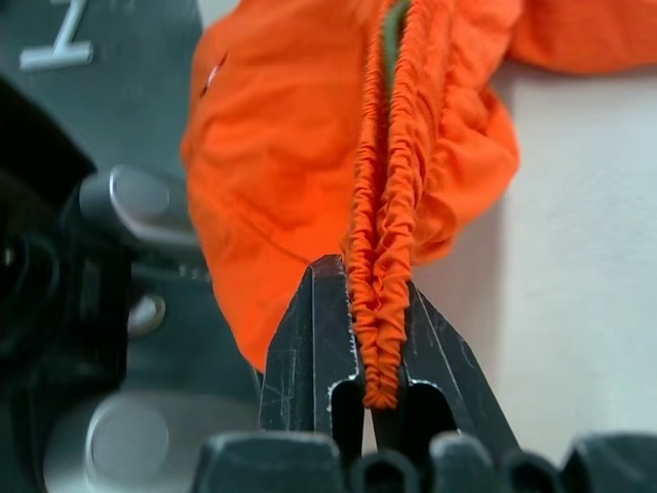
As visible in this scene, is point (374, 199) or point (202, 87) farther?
point (202, 87)

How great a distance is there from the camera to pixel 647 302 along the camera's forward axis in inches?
8.04

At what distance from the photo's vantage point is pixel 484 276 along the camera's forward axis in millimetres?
220

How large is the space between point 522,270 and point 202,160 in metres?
0.177

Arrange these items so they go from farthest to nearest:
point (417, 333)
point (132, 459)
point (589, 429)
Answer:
point (132, 459)
point (589, 429)
point (417, 333)

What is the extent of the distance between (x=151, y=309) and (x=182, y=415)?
0.760 m

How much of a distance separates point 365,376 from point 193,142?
18.0cm

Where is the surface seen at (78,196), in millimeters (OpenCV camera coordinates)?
(-248, -49, 405)

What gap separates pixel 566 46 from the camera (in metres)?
0.252

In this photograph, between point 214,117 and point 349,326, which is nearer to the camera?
point 349,326

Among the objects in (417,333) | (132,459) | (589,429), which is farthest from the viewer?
(132,459)

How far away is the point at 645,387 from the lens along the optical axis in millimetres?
188

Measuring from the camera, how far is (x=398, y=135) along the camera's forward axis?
0.079 m

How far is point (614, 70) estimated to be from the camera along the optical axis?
0.262 meters

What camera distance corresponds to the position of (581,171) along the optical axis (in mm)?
241

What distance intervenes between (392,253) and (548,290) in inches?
7.12

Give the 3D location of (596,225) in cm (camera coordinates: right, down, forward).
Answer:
(15.4, -1.1, 22.5)

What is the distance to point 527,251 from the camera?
0.734 ft

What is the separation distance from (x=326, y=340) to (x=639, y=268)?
0.224 meters

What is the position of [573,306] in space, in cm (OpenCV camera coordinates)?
(13.0, 3.2, 20.8)

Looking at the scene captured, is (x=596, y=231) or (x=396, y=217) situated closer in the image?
(x=396, y=217)

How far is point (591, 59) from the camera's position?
25.4cm

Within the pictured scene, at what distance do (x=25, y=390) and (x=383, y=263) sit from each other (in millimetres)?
331
